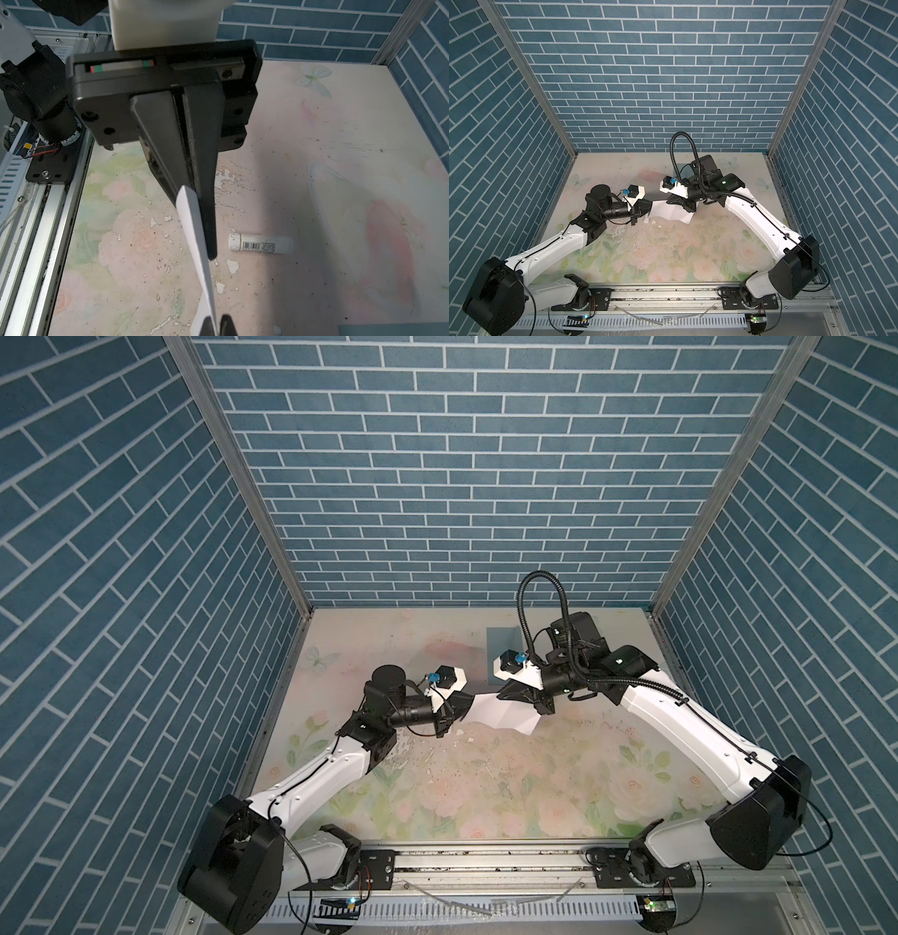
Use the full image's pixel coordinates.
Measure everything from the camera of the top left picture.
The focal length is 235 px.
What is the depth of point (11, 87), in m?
0.313
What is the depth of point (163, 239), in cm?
37.2
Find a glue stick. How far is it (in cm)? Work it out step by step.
Pixel: (260, 243)
Edge pixels: (229, 241), (292, 246)
Span in the image = √((292 - 229)² + (246 - 241)²) = 63 px
True span ≈ 9.9 cm
Distance from the camera = focal length × true span / span in the image = 235 × 9.9 / 63 = 36.9 cm
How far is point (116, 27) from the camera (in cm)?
10.6
